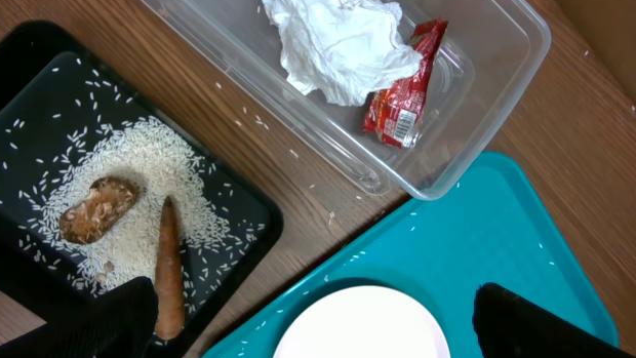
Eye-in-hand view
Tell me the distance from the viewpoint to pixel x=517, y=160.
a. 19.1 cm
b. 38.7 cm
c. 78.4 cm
b
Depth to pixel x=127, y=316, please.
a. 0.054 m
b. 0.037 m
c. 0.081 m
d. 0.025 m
c
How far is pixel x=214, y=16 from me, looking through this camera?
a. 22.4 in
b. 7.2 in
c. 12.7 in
c
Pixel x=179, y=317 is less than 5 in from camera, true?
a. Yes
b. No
b
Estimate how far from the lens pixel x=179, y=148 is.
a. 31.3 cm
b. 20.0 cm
a
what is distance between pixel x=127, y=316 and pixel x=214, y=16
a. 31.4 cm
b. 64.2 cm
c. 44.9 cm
a
